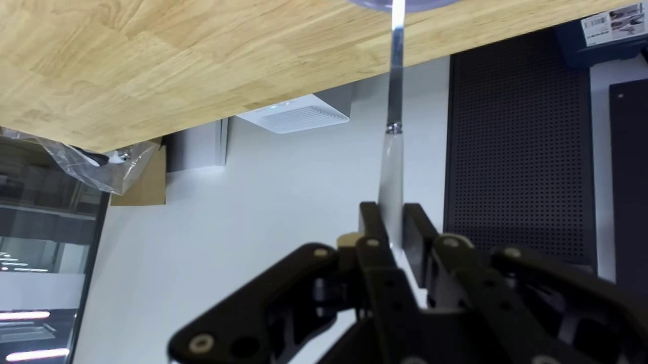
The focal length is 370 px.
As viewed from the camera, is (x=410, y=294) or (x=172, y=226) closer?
(x=410, y=294)

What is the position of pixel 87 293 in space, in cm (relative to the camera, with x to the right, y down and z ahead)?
(-148.7, 69.0, 232.2)

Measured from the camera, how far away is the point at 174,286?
1.718 metres

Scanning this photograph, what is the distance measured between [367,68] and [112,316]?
2.189 m

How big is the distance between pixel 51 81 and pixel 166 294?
1.355m

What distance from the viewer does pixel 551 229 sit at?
0.799 m

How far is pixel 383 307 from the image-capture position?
3.46 inches

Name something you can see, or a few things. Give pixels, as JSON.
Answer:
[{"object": "spoon", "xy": [395, 85]}]

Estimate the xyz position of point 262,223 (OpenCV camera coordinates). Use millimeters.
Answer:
(-240, 153, 1417)

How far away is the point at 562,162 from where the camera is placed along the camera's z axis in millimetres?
807

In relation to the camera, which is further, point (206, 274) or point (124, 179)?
point (124, 179)

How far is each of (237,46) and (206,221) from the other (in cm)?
130.6

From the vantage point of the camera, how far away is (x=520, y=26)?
14.62 inches

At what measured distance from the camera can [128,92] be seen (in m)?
0.631

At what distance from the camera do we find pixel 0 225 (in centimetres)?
397.6

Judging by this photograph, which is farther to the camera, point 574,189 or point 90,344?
point 90,344

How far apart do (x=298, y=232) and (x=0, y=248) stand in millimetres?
4344

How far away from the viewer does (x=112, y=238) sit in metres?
2.231
